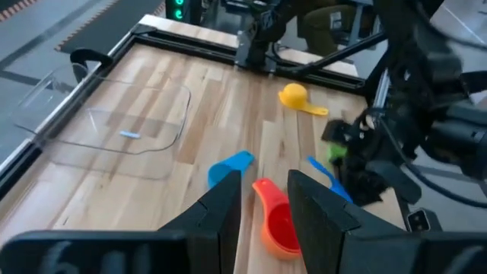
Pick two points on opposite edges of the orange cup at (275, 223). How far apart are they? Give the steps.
Real span ~ 13.8 cm
Endpoints: (265, 178), (284, 258)
Span in the image = sqrt((284 - 265)**2 + (258 - 178)**2) = 82 px
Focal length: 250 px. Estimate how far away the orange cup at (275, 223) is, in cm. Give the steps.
Depth = focal length * real span / span in the image = 250 * 13.8 / 82 = 42.1 cm
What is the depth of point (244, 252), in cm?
41.0
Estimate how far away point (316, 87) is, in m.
0.756
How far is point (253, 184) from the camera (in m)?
0.452
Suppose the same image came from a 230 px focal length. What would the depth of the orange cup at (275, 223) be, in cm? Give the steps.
Depth = focal length * real span / span in the image = 230 * 13.8 / 82 = 38.7 cm
